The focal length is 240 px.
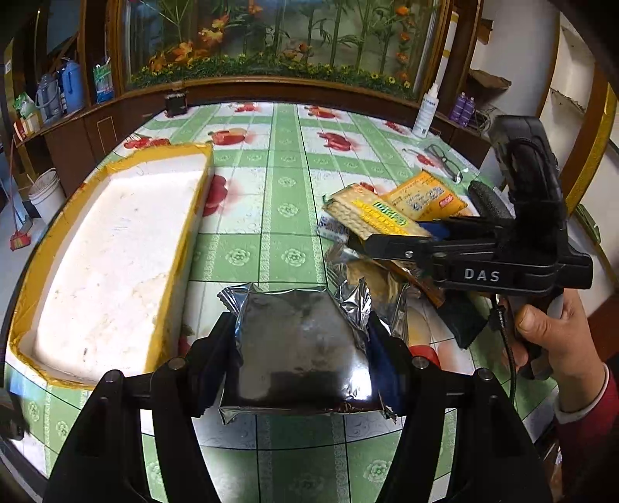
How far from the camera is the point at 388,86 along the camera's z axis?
1.069 meters

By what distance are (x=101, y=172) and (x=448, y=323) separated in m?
0.479

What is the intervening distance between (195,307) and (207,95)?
124.3cm

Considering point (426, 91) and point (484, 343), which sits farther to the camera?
point (426, 91)

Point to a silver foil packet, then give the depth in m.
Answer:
[302,348], 0.093 m

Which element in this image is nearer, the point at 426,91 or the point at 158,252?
the point at 158,252

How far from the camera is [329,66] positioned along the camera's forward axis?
1.000m

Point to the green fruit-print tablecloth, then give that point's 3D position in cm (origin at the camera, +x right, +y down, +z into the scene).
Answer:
(279, 194), at (-2.3, -7.3, 28.7)

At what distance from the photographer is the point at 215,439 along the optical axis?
116mm

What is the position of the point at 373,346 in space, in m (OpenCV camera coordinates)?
(0.032, 0.038, 0.090)

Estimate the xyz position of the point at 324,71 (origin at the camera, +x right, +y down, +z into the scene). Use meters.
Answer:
(0.144, -0.984, 1.011)

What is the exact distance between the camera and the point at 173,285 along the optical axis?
0.470 ft

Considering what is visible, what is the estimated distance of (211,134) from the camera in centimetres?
39.5

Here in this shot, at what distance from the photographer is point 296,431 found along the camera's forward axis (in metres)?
0.128

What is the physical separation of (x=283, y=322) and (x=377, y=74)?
4.923 feet

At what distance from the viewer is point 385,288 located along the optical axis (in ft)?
0.644

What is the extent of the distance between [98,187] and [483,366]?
52.4 cm

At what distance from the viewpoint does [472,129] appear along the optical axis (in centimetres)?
107.9
